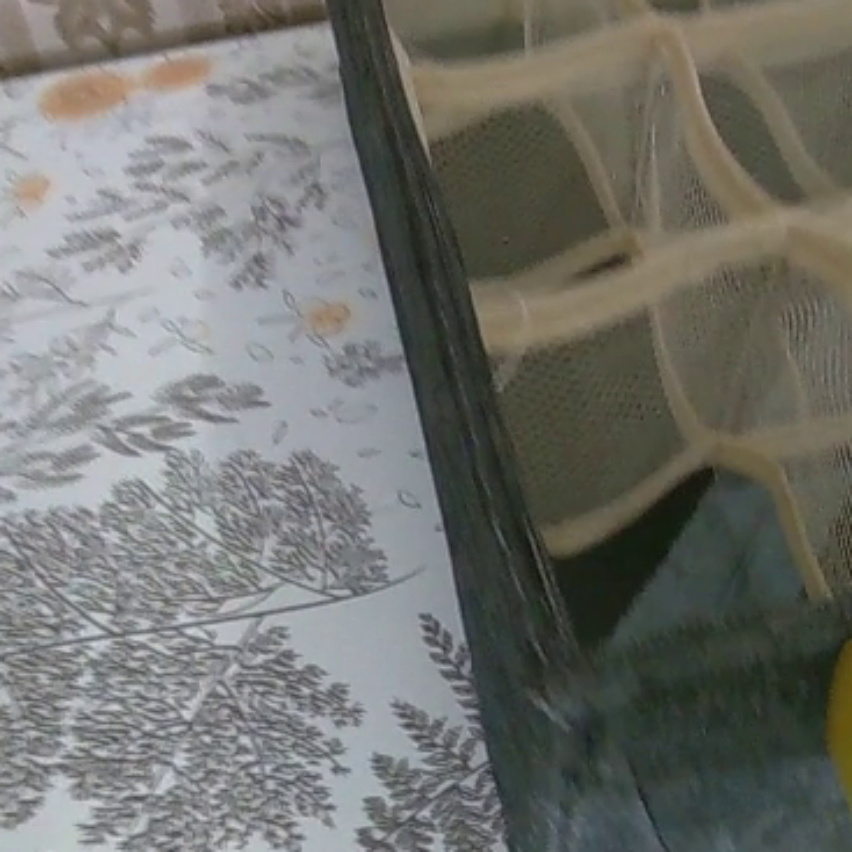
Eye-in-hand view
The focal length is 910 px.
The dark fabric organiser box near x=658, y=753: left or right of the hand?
Right
